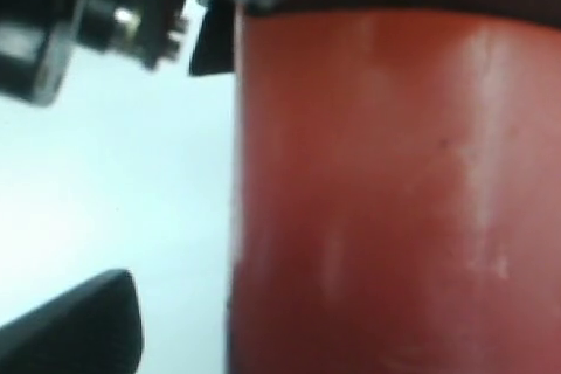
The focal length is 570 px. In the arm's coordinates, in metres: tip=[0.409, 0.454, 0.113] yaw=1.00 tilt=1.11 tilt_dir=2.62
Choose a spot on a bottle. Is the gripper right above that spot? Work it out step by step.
Bottle: pixel (450, 236)
Spot straight below the gripper: (373, 340)
Error right in the picture ≈ 0.014 m
Error up in the picture ≈ -0.014 m (measured parallel to the ground, though from here the point appears above the landing spot)
Picture right, in the arm's axes = (cos(yaw), sin(yaw)) = (cos(1.00), sin(1.00)) = (0.540, 0.841)
Picture up, in the arm's axes = (-sin(yaw), cos(yaw)) = (-0.841, 0.540)
Move = error right × picture right + error up × picture up = 0.014 × (0.540, 0.841) + (-0.014) × (-0.841, 0.540) = (0.019, 0.004) m
New position = tip + move = (0.409, 0.454) + (0.019, 0.004) = (0.428, 0.458) m
Distance to move = √(0.019² + 0.004²) = 0.019 m
Lined up (within 0.02 m)? 0.019 < 0.02, so yes
